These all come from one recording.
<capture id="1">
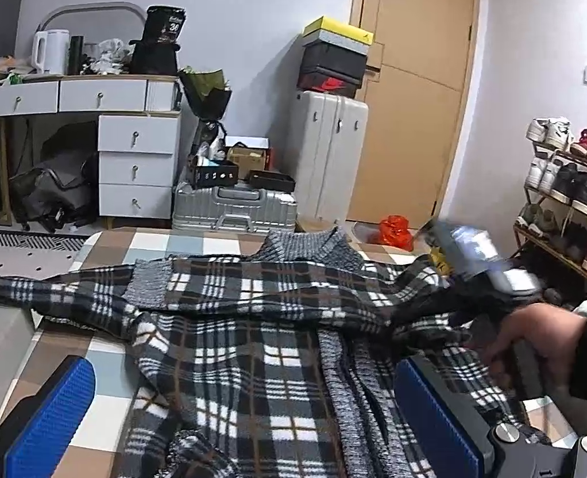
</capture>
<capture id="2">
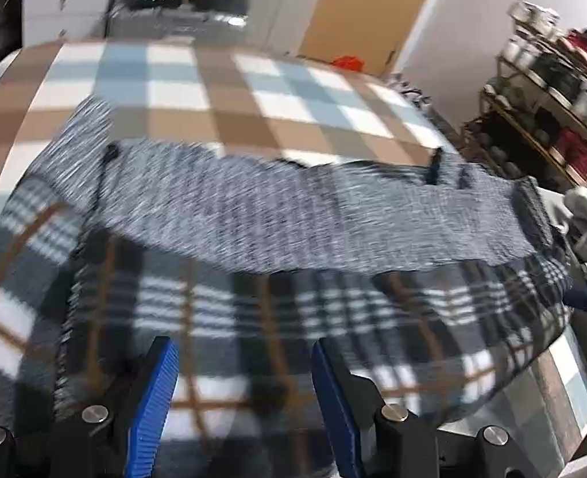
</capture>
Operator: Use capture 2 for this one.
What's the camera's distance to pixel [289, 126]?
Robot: The camera is 14.5 inches from pixel [289, 126].
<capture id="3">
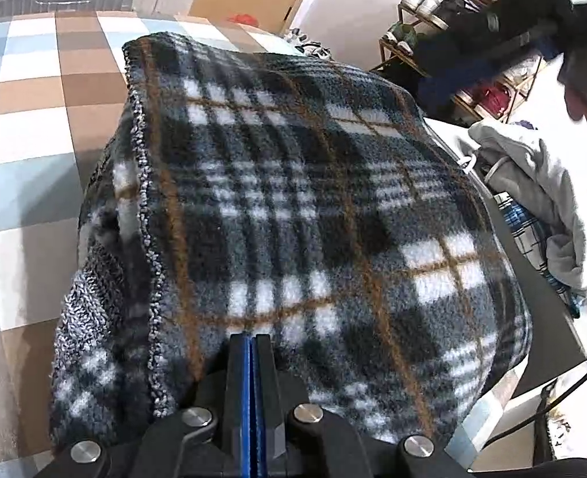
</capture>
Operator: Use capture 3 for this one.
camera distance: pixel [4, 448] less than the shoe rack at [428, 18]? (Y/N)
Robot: Y.
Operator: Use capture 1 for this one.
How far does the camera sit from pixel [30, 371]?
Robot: Estimated at 10.2 inches.
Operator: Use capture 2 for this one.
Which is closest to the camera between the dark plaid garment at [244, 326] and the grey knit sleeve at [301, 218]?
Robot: The dark plaid garment, by the look of it.
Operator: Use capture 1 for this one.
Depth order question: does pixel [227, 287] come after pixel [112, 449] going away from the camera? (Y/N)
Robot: Y.
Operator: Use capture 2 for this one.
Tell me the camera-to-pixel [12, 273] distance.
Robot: It's roughly 4.1 inches from the lens.
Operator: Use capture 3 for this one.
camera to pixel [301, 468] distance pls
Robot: About 2.5 inches from the camera.
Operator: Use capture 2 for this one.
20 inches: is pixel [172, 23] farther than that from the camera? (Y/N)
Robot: Y.
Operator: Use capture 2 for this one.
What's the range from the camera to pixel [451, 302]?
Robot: 7.6 inches, roughly.
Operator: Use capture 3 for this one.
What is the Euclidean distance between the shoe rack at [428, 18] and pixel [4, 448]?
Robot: About 61.3 inches, straight-line.
